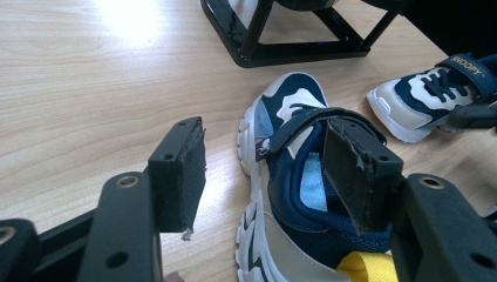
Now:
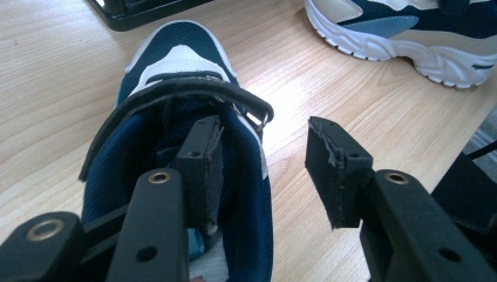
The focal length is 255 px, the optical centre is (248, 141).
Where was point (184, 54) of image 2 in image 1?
[307, 95]
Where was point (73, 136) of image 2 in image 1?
[211, 130]
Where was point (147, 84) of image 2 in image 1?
[291, 107]
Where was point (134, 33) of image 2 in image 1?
[251, 71]
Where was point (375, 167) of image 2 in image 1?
hidden
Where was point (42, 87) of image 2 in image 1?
[192, 92]
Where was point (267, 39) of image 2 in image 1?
[339, 98]
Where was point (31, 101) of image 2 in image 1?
[185, 99]
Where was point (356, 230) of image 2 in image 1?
hidden
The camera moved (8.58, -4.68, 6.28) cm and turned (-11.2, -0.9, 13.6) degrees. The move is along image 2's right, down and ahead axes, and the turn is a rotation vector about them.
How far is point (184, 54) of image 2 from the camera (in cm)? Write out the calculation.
Same point in image 1: (307, 95)
Lens distortion: small
With the camera's turn undone = (307, 95) rotated by (11.2, 0.9, -13.6) degrees = (296, 27)
Shift in x = 296 − 184 = 112 px
Pixels from centre = 296 − 248 = 48 px
Depth = (focal length × move right − pixels from centre × move ahead) ÷ shift = (255 × 8.58 − 48 × 6.28) ÷ 112 = (2187.9 − 301.44) ÷ 112 = 1886.46 ÷ 112 = 16.8 cm
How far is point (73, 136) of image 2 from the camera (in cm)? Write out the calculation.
Same point in image 1: (211, 130)
Lens distortion: small
With the camera's turn undone = (211, 130) rotated by (11.2, 0.9, -13.6) degrees = (207, 88)
Shift in x = 207 − 73 = 134 px
Pixels from centre = 207 − 248 = -41 px
Depth = (focal length × move right − pixels from centre × move ahead) ÷ shift = (255 × 8.58 − (-41) × 6.28) ÷ 134 = (2187.9 − (-257.48)) ÷ 134 = 2445.38 ÷ 134 = 18.2 cm
